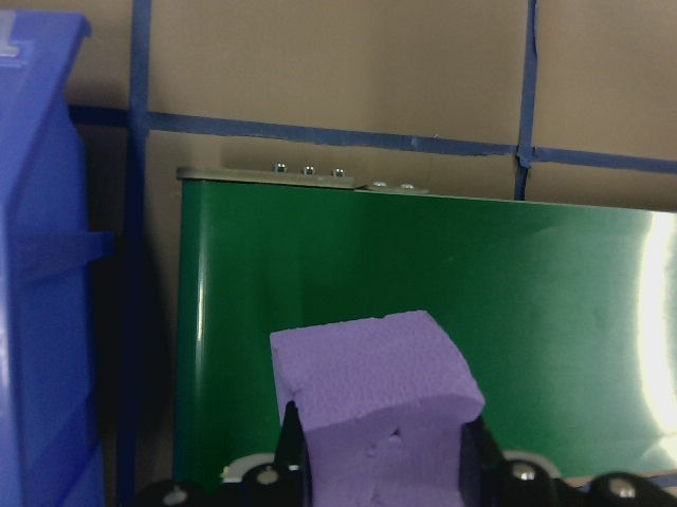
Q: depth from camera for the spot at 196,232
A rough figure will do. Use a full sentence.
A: The photo places the spot at 196,232 at a depth of 22 centimetres.
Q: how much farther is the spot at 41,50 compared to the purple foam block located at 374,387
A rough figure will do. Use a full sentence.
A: Relative to the camera, the spot at 41,50 is deeper than the purple foam block located at 374,387 by 5 centimetres.
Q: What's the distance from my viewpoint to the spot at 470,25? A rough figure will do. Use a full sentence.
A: Relative to the camera, the spot at 470,25 sits at a depth of 31 centimetres.
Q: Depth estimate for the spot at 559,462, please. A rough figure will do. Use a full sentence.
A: The distance from the camera to the spot at 559,462 is 26 centimetres.
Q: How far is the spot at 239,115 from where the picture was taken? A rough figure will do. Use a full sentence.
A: The spot at 239,115 is at a depth of 28 centimetres.
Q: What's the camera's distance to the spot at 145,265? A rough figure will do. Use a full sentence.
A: Measured from the camera, the spot at 145,265 is 28 centimetres away.
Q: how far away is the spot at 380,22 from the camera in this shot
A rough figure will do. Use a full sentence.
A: The camera sees the spot at 380,22 at a depth of 30 centimetres.
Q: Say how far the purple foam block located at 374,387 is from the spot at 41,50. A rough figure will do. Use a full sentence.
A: The Euclidean distance from the purple foam block located at 374,387 to the spot at 41,50 measures 19 centimetres.
